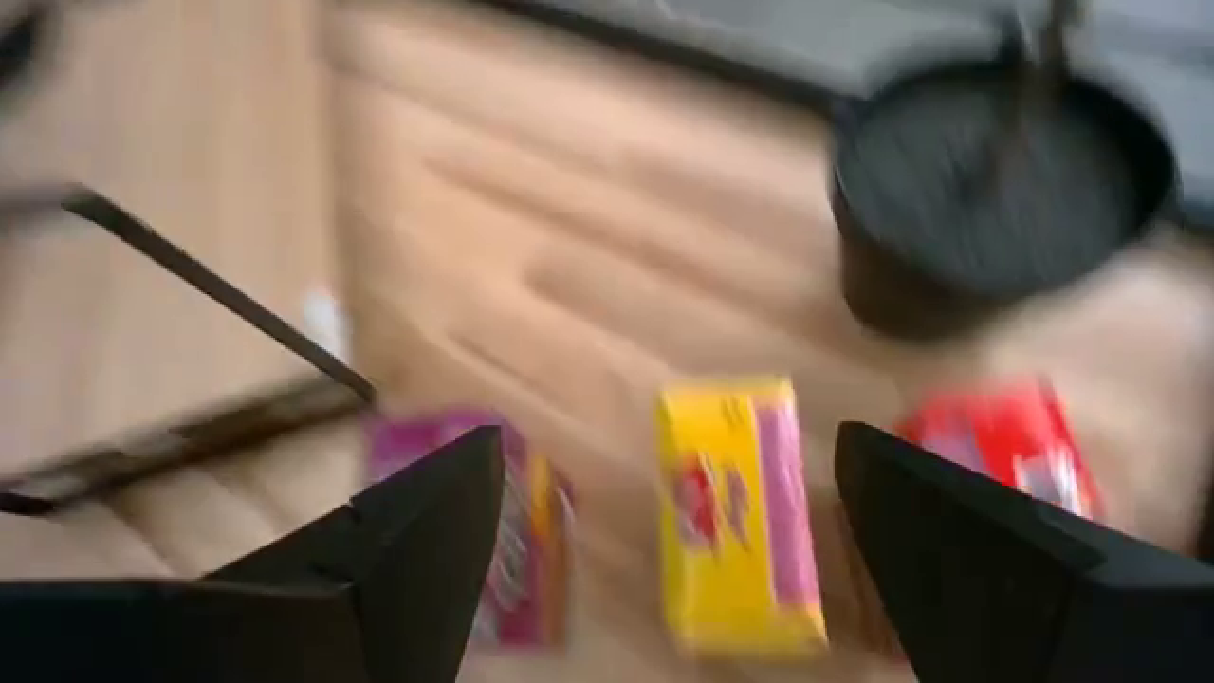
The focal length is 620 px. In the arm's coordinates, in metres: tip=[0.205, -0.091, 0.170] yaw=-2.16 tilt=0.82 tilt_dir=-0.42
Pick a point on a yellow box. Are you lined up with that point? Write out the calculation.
Yellow box: at (738, 511)
Where the gripper would land, going straight down: (701, 510)
Gap right in the picture ≈ 0.010 m
Gap up in the picture ≈ -0.001 m
Picture right, in the arm's axes = (cos(yaw), sin(yaw)) = (cos(-2.16), sin(-2.16)) = (-0.556, -0.831)
Picture up, in the arm's axes = (-sin(yaw), cos(yaw)) = (0.831, -0.556)
Move = gap right × picture right + gap up × picture up = 0.010 × (-0.556, -0.831) + (-0.001) × (0.831, -0.556) = (-0.006, -0.008) m
Goal = tip + move = (0.205, -0.091) + (-0.006, -0.008) = (0.199, -0.099) m
Distance to move = √((-0.006)² + (-0.008)²) = 0.010 m
Lined up (within 0.02 m)? 0.010 < 0.02, so yes
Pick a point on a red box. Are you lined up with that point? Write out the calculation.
Red box: at (996, 441)
Where the gripper would land, going straight down: (701, 510)
Gap right in the picture ≈ 0.081 m
Gap up in the picture ≈ 0.018 m
Picture right, in the arm's axes = (cos(yaw), sin(yaw)) = (cos(-2.16), sin(-2.16)) = (-0.556, -0.831)
Picture up, in the arm's axes = (-sin(yaw), cos(yaw)) = (0.831, -0.556)
Move = gap right × picture right + gap up × picture up = 0.081 × (-0.556, -0.831) + 0.018 × (0.831, -0.556) = (-0.030, -0.077) m
Goal = tip + move = (0.205, -0.091) + (-0.030, -0.077) = (0.175, -0.168) m
Distance to move = √((-0.030)² + (-0.077)²) = 0.083 m
Lined up (within 0.02 m)? 0.083 ≥ 0.02, so no
